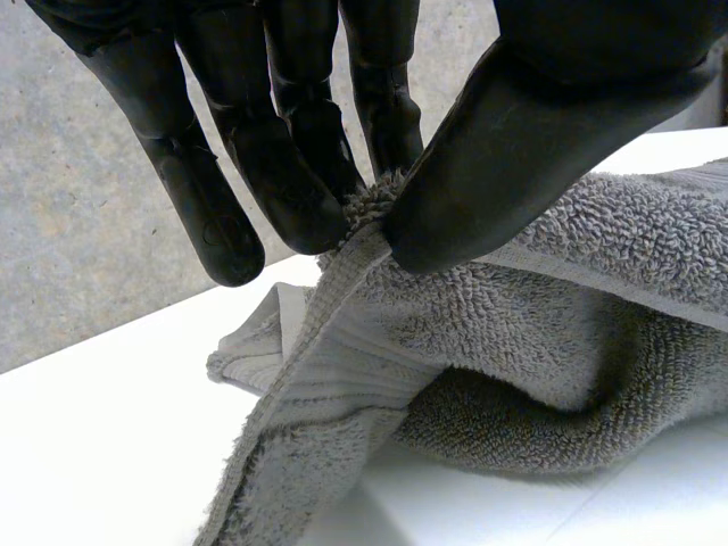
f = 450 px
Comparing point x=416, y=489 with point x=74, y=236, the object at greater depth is point x=74, y=236.
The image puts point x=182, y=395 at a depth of 14.6 in.
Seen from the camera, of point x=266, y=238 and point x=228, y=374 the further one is point x=266, y=238.
